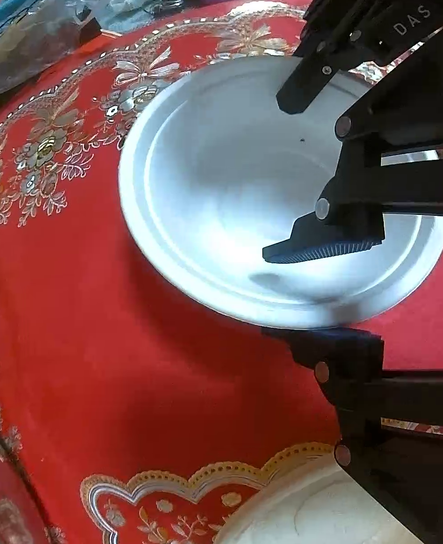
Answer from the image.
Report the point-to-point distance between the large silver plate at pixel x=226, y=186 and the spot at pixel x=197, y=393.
About 119mm
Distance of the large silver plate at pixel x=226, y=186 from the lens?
About 156mm
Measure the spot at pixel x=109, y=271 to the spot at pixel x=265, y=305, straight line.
About 113mm
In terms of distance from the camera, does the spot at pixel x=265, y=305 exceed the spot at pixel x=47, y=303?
No
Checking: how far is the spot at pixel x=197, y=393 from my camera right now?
About 143mm
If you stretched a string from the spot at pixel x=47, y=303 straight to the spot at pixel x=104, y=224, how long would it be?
About 72mm
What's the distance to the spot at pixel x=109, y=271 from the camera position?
About 168mm
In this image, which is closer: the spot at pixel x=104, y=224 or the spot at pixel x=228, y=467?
The spot at pixel x=228, y=467
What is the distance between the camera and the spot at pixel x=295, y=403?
About 134mm
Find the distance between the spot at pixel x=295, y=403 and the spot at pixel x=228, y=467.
About 55mm
